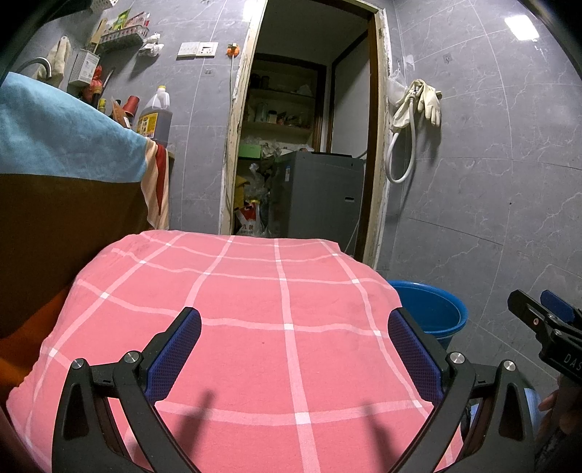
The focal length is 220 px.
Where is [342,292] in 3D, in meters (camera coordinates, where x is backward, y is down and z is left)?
(-0.284, 0.062, -0.066)

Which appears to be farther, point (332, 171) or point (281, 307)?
point (332, 171)

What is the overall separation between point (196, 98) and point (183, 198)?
0.420 metres

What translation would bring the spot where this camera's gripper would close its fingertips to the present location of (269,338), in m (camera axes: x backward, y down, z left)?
(-0.060, 0.050, 0.020)

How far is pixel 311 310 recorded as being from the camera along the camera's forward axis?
0.242m

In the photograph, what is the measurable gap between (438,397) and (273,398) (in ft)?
0.367

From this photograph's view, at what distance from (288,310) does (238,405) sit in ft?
0.421

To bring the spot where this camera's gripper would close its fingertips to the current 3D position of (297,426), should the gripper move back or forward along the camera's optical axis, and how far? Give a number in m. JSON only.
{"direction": "back", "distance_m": 0.025}

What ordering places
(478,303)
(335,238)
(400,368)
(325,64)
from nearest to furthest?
(400,368) → (478,303) → (335,238) → (325,64)

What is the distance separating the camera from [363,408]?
0.122 meters

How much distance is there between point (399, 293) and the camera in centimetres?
55.0

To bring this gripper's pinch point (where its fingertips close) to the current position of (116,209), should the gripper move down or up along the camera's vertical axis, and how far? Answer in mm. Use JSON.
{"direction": "up", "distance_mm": 109}

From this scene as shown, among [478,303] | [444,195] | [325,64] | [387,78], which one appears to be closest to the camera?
[478,303]

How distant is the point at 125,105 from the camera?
0.564 m

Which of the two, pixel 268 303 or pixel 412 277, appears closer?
pixel 268 303

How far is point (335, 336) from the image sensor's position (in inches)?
8.07

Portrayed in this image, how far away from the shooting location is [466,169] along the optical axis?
62.8cm

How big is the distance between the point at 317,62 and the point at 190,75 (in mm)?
1828

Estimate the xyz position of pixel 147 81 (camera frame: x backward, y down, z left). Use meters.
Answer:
(-0.601, -0.693, 0.613)

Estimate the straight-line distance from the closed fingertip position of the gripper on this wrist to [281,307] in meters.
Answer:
0.115

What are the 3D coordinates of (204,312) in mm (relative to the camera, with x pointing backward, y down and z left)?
(-207, 68, 89)

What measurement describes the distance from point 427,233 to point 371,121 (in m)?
0.660

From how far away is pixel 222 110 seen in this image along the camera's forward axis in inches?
29.19

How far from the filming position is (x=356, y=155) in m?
1.522

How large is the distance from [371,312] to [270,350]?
144mm

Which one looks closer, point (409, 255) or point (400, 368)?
point (400, 368)

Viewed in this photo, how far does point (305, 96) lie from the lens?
1.925 m
